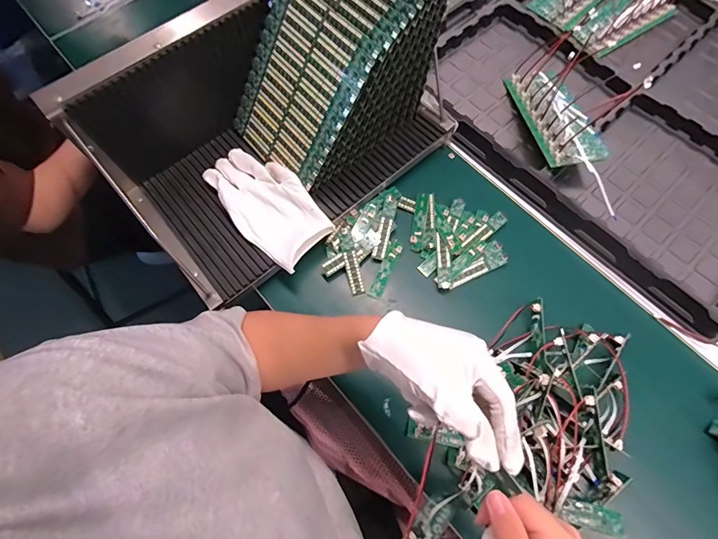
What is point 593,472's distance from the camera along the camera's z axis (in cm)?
40.8

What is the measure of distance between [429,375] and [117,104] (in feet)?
1.412

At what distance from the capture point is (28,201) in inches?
20.78

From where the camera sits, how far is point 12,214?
52.9 centimetres

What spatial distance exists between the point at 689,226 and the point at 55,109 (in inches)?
30.24

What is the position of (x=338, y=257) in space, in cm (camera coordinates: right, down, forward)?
(-2.6, -1.6, 48.9)

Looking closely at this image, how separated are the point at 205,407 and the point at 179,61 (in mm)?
381

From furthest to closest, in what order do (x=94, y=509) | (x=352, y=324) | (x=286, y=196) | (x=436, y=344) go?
(x=286, y=196) > (x=352, y=324) > (x=436, y=344) > (x=94, y=509)

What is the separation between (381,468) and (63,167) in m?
0.576

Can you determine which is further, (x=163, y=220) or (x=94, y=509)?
(x=163, y=220)

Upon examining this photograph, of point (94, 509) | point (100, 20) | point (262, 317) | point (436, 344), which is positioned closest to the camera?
point (94, 509)

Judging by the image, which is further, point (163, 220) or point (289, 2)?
point (163, 220)

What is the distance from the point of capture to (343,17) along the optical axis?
409 mm

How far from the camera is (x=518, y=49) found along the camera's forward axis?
0.646m

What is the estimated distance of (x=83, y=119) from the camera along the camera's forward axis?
1.340 feet

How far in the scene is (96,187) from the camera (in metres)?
0.694

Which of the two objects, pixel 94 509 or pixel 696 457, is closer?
pixel 94 509

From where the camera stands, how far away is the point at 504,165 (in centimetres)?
53.6

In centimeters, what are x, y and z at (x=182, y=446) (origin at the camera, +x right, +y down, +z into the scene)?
(-10.9, 10.9, 24.2)

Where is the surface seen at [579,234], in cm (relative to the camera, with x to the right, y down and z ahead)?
(29.2, -4.7, 51.0)

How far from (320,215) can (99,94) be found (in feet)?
0.863

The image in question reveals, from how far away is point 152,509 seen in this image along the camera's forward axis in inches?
8.45

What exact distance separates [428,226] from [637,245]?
0.274m
